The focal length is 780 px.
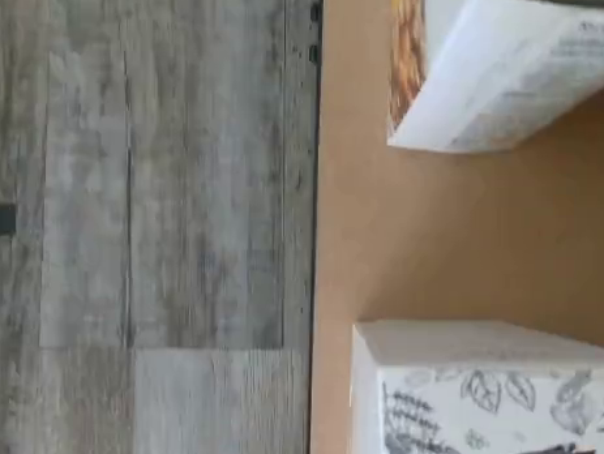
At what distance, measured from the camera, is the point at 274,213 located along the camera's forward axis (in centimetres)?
43.9

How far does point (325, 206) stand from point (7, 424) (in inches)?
8.64

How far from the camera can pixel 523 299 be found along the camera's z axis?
0.359 meters

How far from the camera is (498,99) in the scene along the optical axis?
25.1 centimetres

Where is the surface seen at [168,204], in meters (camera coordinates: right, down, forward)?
(-0.075, -0.013, 0.440)

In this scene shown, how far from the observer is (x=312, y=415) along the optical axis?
0.360 metres

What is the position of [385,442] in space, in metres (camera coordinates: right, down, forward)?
(0.019, 0.049, 0.177)

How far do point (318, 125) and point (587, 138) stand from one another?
0.123 metres

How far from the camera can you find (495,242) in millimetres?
361

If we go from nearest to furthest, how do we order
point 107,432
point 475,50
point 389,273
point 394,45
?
point 475,50, point 394,45, point 389,273, point 107,432

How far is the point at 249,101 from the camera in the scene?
0.444m

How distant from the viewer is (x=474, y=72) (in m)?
0.223

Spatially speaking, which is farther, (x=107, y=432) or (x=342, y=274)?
(x=107, y=432)

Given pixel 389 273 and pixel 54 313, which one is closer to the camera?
pixel 389 273

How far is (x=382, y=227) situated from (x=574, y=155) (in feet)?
0.306

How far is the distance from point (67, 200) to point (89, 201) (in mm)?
12

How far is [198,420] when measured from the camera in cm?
43.1

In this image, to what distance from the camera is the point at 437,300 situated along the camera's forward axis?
14.15 inches

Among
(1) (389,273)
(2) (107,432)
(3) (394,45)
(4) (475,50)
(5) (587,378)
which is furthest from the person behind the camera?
(2) (107,432)

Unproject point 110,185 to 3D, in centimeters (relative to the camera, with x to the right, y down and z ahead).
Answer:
(-10.8, -2.3, 44.1)

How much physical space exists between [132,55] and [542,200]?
0.239 m

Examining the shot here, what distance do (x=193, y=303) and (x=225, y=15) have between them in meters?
0.164

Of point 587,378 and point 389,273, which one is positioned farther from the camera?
point 389,273
